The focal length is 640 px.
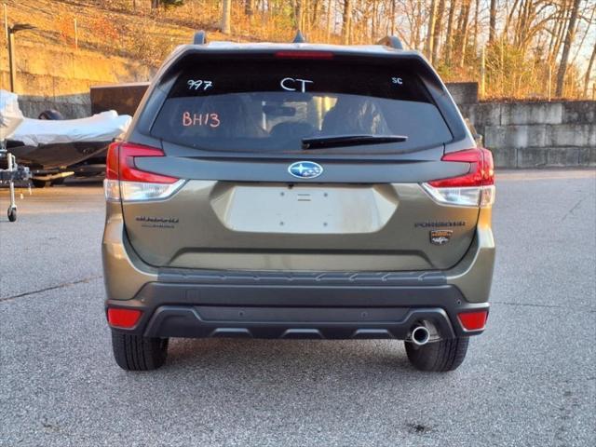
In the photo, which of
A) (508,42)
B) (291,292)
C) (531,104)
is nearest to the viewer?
(291,292)

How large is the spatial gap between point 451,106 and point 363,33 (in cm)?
3155

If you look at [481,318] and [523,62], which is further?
[523,62]

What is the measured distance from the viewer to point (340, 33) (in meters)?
34.0

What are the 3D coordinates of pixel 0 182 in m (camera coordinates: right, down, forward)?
(-4.58, -0.62, 9.88)

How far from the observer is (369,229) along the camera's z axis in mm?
2916

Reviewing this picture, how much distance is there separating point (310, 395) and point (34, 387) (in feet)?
4.94

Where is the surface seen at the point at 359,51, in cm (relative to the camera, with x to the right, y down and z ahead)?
(30, -83, 309)

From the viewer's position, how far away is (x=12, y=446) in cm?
285

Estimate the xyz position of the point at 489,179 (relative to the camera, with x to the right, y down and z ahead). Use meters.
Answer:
(0.92, -0.21, 3.08)

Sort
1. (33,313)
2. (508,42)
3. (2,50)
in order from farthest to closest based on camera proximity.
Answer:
(508,42)
(2,50)
(33,313)

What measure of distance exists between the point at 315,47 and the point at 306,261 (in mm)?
1078

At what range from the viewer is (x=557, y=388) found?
358 cm

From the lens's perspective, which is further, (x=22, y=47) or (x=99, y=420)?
(x=22, y=47)

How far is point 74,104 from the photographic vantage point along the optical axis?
65.6ft

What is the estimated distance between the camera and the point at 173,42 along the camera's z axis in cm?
2700

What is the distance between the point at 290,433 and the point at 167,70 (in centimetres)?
184

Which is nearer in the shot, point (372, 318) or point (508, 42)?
point (372, 318)

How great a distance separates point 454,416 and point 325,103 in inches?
66.3

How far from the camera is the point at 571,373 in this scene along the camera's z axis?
3.81m

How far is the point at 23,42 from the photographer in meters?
19.1

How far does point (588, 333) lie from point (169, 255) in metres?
3.22

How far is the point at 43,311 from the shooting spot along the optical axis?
5.03 m
